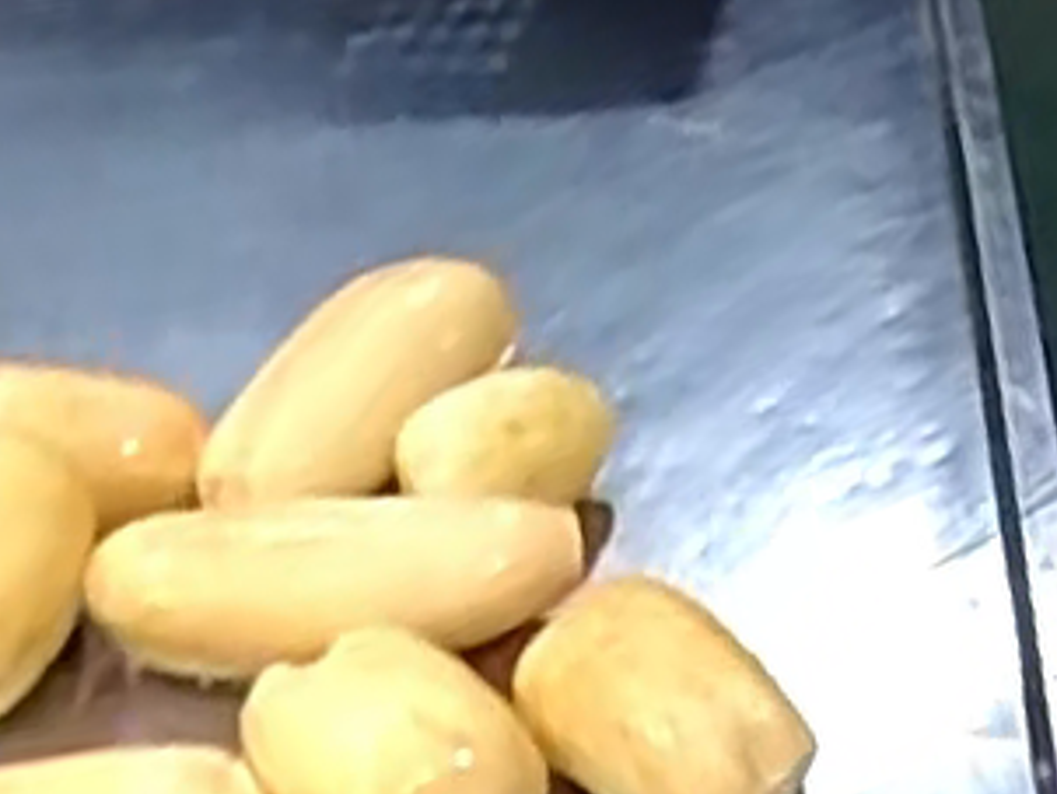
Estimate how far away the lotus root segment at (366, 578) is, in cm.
80.0
